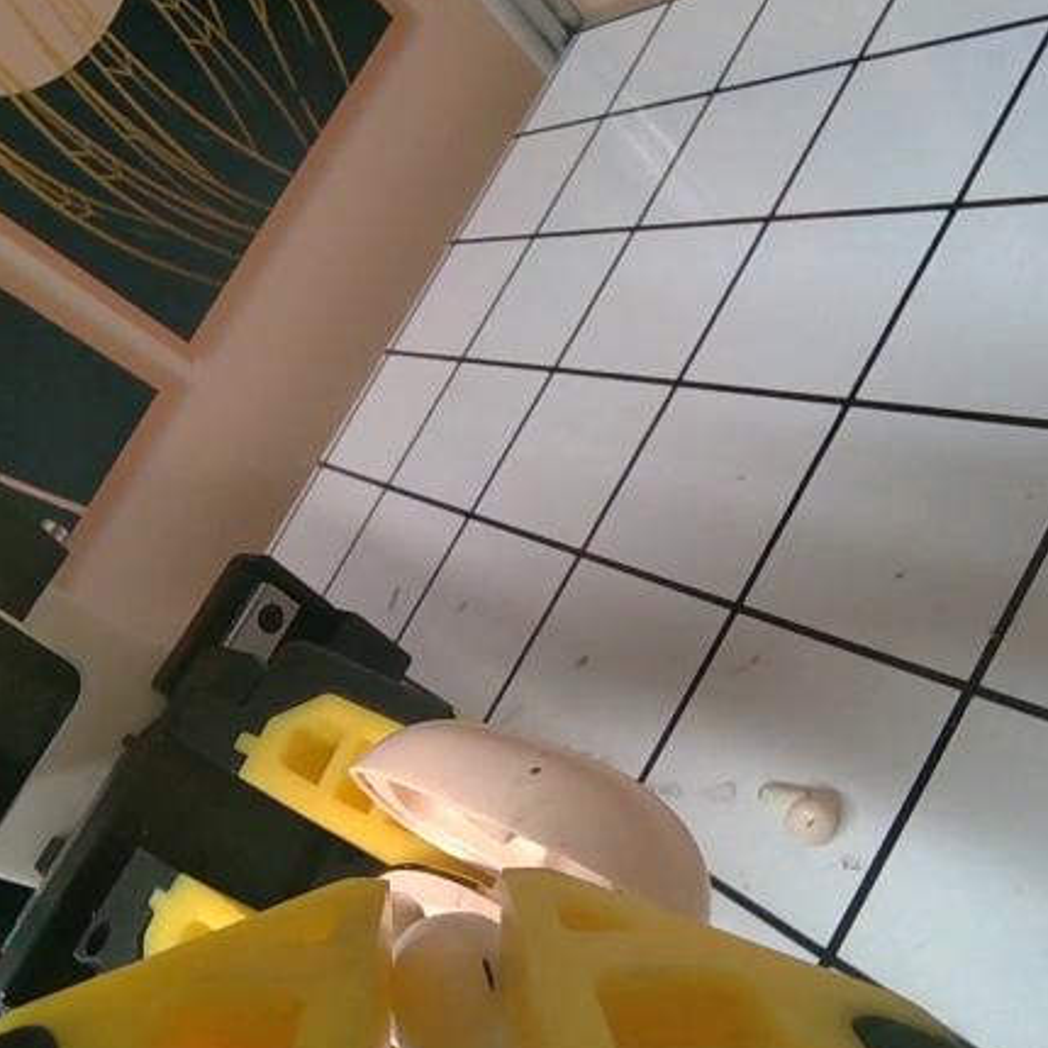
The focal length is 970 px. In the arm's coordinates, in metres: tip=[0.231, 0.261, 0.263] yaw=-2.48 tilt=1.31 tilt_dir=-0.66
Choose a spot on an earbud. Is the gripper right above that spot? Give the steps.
Earbud: at (449, 1007)
Spot straight below the gripper: (444, 923)
Offset right in the image ≈ 0.002 m
Offset up in the image ≈ -0.009 m
Image right, in the arm's axes = (cos(yaw), sin(yaw)) = (cos(-2.48), sin(-2.48)) = (-0.789, -0.614)
Image up, in the arm's axes = (-sin(yaw), cos(yaw)) = (0.614, -0.789)
Move = offset right · image right + offset up · image up = 0.002 · (-0.789, -0.614) + (-0.009) · (0.614, -0.789) = (-0.007, 0.006) m
New position = tip + move = (0.231, 0.261) + (-0.007, 0.006) = (0.224, 0.267) m
Distance to move = √((-0.007)² + 0.006²) = 0.009 m
Lined up (within 0.02 m)? 0.009 < 0.02, so yes
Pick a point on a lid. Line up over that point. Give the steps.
Lid: at (503, 800)
Spot straight below the gripper: (444, 923)
Offset right in the image ≈ 0.001 m
Offset up in the image ≈ 0.017 m
Image right, in the arm's axes = (cos(yaw), sin(yaw)) = (cos(-2.48), sin(-2.48)) = (-0.789, -0.614)
Image up, in the arm's axes = (-sin(yaw), cos(yaw)) = (0.614, -0.789)
Move = offset right · image right + offset up · image up = 0.001 · (-0.789, -0.614) + 0.017 · (0.614, -0.789) = (0.010, -0.014) m
New position = tip + move = (0.231, 0.261) + (0.010, -0.014) = (0.241, 0.247) m
Distance to move = √(0.010² + (-0.014)²) = 0.017 m
Lined up before the move (within 0.02 m)? 0.017 < 0.02, so yes
